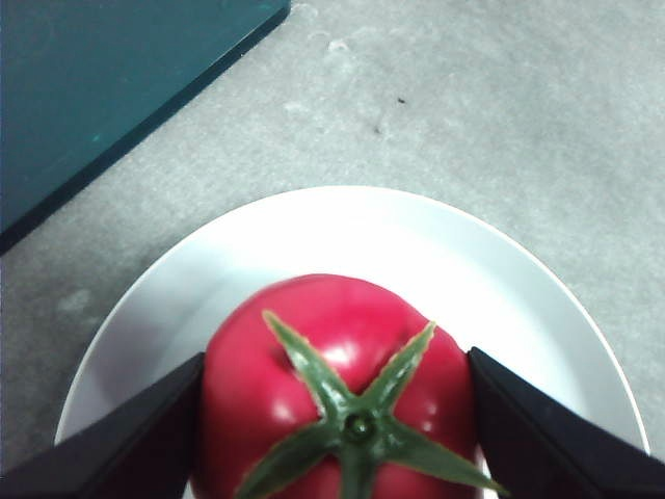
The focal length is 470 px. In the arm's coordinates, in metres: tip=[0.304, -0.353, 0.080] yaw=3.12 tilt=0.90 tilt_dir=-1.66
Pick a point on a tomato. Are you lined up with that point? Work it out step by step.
Tomato: at (333, 353)
Where the gripper would land, going straight down: (344, 363)
Offset right in the picture ≈ -0.004 m
Offset up in the picture ≈ 0.000 m
Picture right, in the arm's axes = (cos(yaw), sin(yaw)) = (cos(3.12), sin(3.12)) = (-1.000, 0.022)
Picture up, in the arm's axes = (-sin(yaw), cos(yaw)) = (-0.022, -1.000)
Move = offset right * picture right + offset up * picture up = -0.004 * (-1.000, 0.022) + 0.000 * (-0.022, -1.000) = (0.004, 0.000) m
New position = tip + move = (0.304, -0.353) + (0.004, 0.000) = (0.308, -0.353) m
Distance to move = sqrt(0.004^2 + 0.000^2) = 0.004 m
Lined up (within 0.02 m)? 0.004 < 0.02, so yes
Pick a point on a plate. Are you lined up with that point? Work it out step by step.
Plate: at (415, 238)
Where the gripper would land, going straight down: (344, 363)
Offset right in the picture ≈ 0.034 m
Offset up in the picture ≈ 0.067 m
Picture right, in the arm's axes = (cos(yaw), sin(yaw)) = (cos(3.12), sin(3.12)) = (-1.000, 0.022)
Picture up, in the arm's axes = (-sin(yaw), cos(yaw)) = (-0.022, -1.000)
Move = offset right * picture right + offset up * picture up = 0.034 * (-1.000, 0.022) + 0.067 * (-0.022, -1.000) = (-0.035, -0.066) m
New position = tip + move = (0.304, -0.353) + (-0.035, -0.066) = (0.269, -0.419) m
Distance to move = sqrt((-0.035)^2 + (-0.066)^2) = 0.075 m
Lined up (within 0.02 m)? 0.075 >= 0.02, so no
